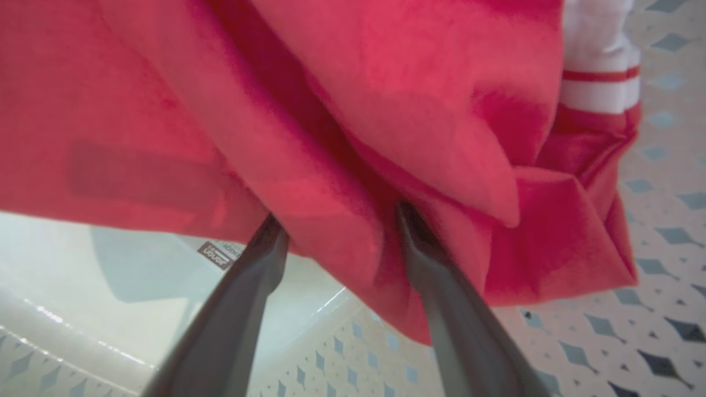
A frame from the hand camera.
Find the depth of the spot at [155, 327]. 13.9 cm
Which object, the spot at [65, 228] or the spot at [174, 316], has more distance to the camera? the spot at [174, 316]
Find the real distance, not the image one, between the spot at [95, 352] and the spot at [205, 260]. 7.3 cm
How much distance separates the camera from the spot at [205, 260]? 13.4 cm
Find the depth of the spot at [87, 358]. 12.4 cm
So how far away from us is the spot at [95, 352] in this picture? 12.8 cm
Say how far the spot at [87, 358] is from the spot at [132, 296]. 3.6 cm
